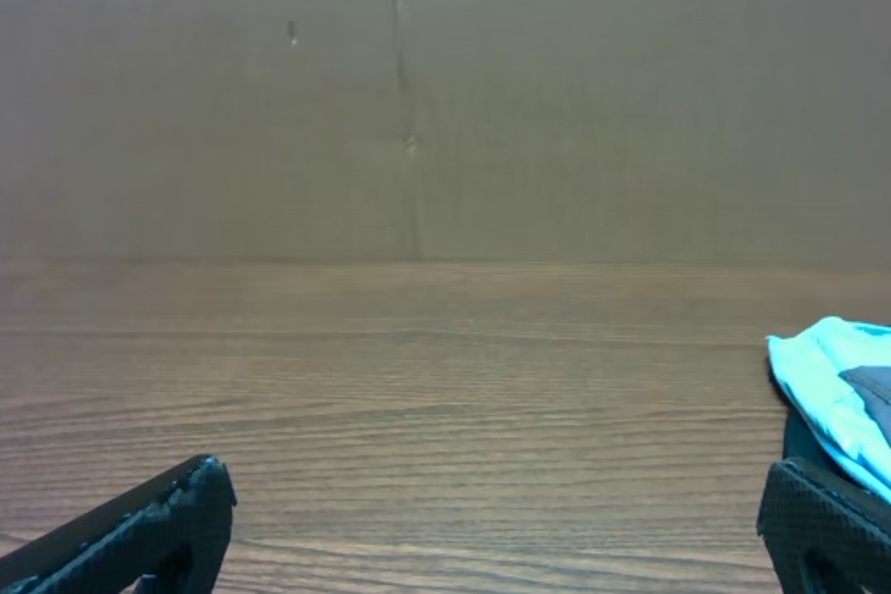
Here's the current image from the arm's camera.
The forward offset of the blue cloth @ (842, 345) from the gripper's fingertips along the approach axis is 31.1 cm.
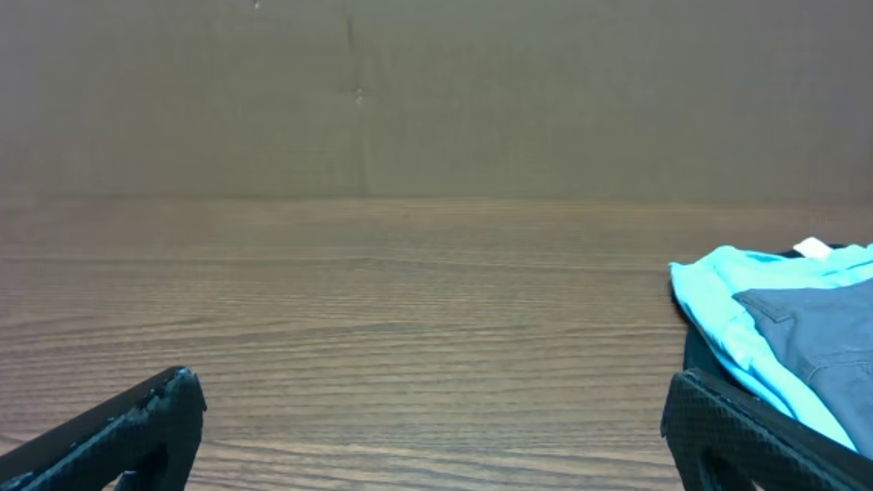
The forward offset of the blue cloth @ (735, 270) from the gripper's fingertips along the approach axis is 31.1 cm.
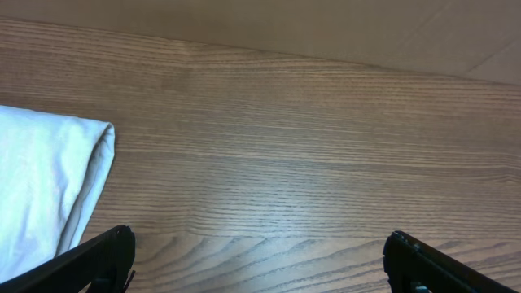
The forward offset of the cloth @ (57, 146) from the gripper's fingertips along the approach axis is 13.7 cm.
